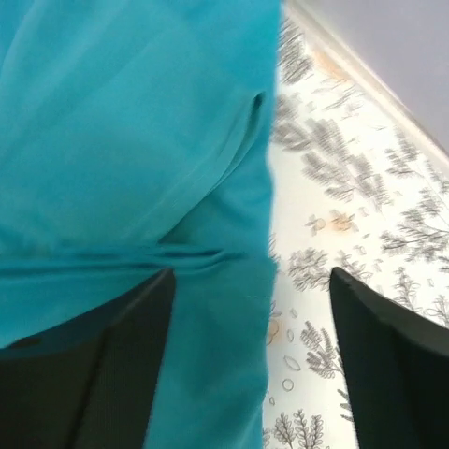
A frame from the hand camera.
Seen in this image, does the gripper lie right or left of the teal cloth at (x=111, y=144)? Right.
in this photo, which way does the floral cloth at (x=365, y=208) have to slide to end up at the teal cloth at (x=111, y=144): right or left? Left.
